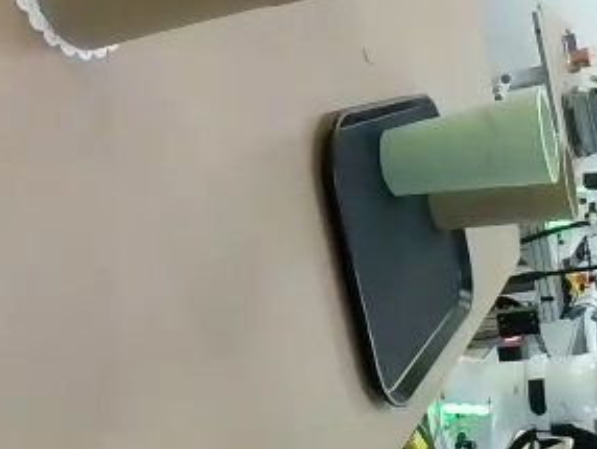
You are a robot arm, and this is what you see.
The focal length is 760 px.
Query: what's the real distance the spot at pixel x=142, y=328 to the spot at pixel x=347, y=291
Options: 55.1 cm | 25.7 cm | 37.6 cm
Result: 25.7 cm
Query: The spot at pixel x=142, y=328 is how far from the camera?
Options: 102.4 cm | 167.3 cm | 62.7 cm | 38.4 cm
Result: 38.4 cm
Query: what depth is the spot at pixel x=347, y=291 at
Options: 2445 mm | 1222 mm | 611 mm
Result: 611 mm
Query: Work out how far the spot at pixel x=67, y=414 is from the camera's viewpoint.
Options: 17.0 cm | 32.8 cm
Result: 32.8 cm
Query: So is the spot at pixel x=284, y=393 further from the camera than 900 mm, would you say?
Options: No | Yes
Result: No
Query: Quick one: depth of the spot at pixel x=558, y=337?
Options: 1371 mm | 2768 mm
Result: 2768 mm
